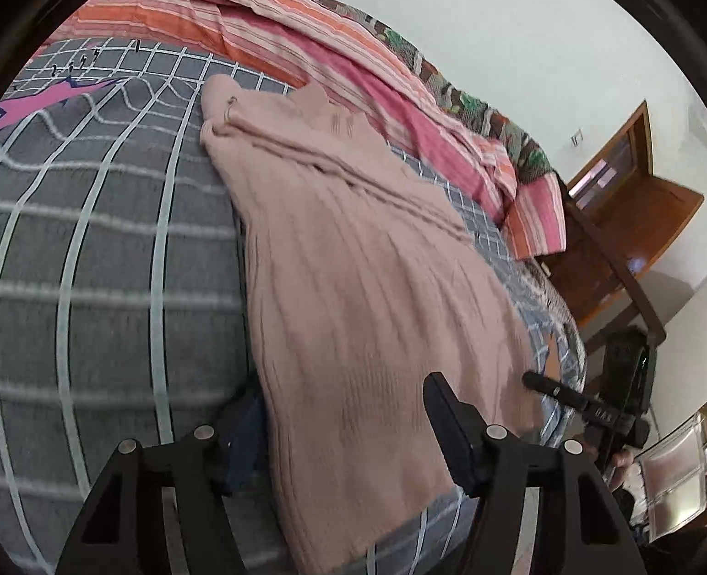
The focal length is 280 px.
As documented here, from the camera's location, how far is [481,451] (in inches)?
2.60

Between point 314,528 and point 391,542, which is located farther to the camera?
point 391,542

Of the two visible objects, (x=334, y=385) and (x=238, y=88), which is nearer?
(x=334, y=385)

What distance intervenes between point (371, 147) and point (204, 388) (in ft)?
1.39

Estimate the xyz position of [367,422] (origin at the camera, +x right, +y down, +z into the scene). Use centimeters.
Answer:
(0.6, 6.3, 12.0)

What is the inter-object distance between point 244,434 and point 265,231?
92 mm

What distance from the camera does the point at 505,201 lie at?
0.70 m

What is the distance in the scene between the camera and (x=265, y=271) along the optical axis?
0.12 meters

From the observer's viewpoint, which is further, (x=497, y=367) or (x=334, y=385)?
(x=497, y=367)

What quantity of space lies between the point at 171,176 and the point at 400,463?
0.20m

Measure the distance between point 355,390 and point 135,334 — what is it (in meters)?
0.10

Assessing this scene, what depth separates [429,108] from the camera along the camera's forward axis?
0.49 m

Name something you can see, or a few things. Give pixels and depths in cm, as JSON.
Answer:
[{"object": "pale pink ribbed knit garment", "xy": [356, 279], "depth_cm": 15.4}]

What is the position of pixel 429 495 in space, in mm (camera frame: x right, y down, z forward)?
(43, 115, 121)

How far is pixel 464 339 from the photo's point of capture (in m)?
0.19

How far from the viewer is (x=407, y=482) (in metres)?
0.12

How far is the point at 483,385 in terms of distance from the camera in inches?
7.47

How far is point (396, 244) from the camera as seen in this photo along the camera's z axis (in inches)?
8.07
